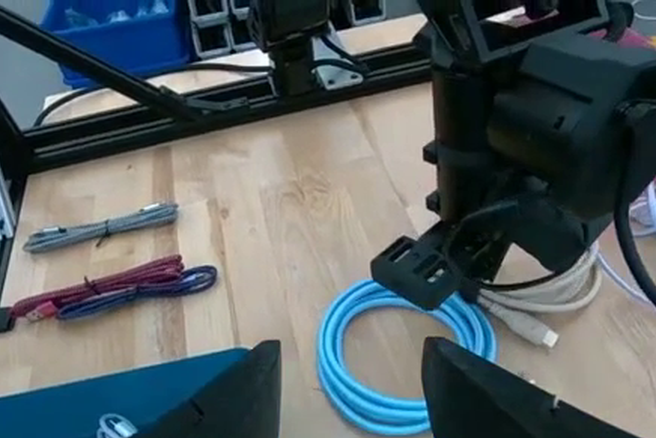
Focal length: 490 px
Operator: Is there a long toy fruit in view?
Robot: No
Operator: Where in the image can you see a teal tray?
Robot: (17, 429)
